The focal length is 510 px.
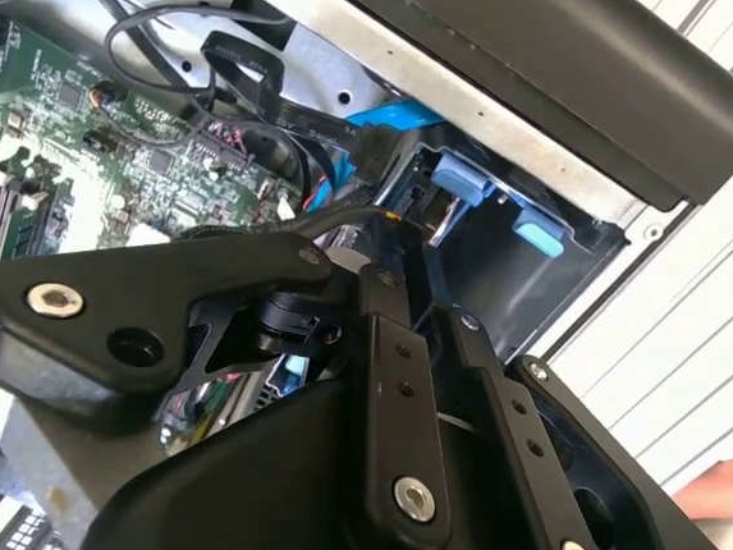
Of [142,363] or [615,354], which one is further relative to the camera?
[615,354]

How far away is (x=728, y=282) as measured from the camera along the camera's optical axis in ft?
1.036

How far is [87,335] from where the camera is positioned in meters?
0.068

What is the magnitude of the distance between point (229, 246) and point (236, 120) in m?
0.204

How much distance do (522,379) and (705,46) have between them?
0.247 meters

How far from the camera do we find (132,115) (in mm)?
296

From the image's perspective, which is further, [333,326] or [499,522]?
[333,326]

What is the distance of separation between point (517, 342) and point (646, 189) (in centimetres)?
6.9

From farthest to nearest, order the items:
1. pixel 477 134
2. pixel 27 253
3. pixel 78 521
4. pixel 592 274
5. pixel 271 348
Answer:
pixel 27 253 → pixel 592 274 → pixel 477 134 → pixel 271 348 → pixel 78 521

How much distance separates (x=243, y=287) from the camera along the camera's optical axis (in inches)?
3.72

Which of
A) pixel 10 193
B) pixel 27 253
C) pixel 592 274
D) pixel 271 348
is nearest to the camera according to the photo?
pixel 271 348

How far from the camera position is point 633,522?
86 millimetres

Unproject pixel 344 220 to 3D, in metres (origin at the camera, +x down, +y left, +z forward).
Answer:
(-0.016, 0.006, 0.150)

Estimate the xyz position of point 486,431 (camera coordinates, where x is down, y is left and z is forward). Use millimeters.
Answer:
(28, -21, 90)

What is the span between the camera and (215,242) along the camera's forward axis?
100mm

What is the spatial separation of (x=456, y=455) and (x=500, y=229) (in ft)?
0.572

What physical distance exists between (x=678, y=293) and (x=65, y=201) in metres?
0.400

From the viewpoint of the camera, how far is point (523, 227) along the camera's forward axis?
153 mm

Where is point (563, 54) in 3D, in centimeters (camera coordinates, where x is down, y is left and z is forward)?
(-5.5, -4.9, 12.4)

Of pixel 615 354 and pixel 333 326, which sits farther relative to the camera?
pixel 615 354

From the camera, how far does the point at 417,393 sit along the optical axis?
0.085 metres

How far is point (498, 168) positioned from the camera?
0.154 m

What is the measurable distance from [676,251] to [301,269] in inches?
11.42
